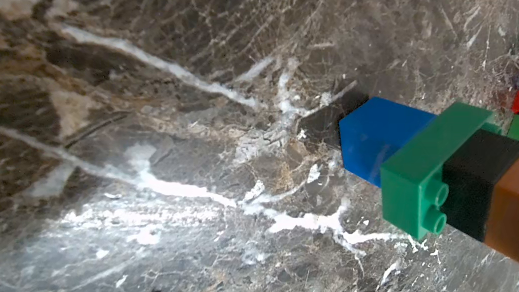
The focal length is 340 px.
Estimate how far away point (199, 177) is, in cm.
14.5
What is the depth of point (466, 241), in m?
0.354
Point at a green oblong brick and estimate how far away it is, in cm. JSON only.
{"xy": [413, 186], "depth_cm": 13.9}
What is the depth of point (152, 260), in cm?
14.2
